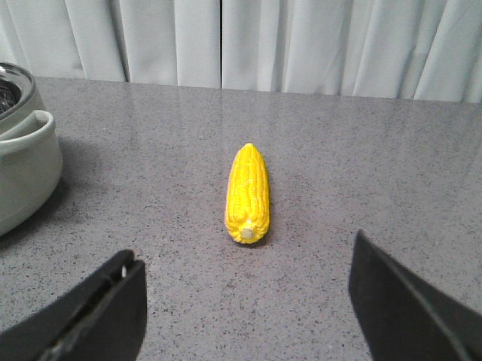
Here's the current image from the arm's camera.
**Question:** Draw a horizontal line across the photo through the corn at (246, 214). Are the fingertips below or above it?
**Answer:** Below.

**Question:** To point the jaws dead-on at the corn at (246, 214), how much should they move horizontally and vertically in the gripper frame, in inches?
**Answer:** right 0.1, down 4.2

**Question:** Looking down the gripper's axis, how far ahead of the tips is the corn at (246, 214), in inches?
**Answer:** 9.7

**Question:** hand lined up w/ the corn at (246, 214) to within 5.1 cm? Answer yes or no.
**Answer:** No.

